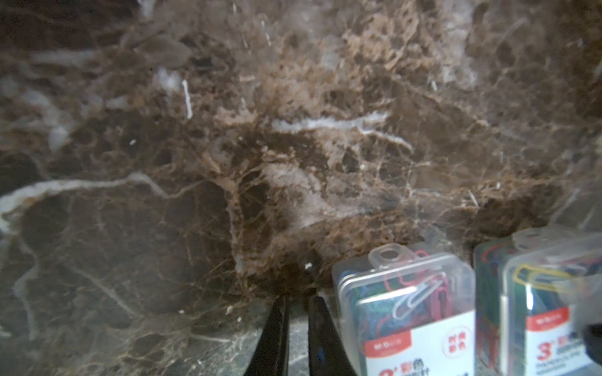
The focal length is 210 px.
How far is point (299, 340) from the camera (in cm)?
10.2
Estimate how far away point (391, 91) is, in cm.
8.6
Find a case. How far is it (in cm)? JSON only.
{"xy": [404, 291], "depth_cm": 8.0}
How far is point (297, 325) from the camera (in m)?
0.10
